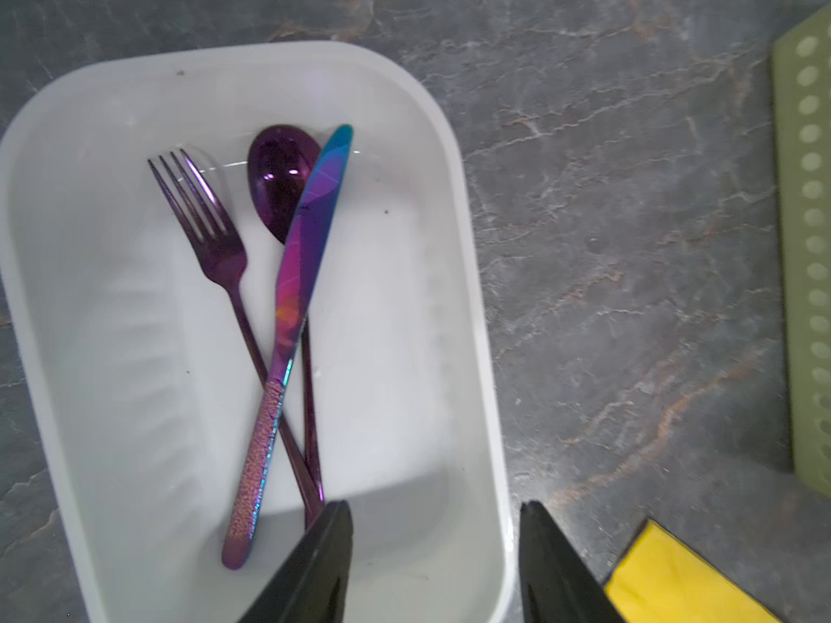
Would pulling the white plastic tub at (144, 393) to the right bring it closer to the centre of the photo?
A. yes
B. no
A
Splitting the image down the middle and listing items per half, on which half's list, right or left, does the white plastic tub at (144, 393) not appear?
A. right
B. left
A
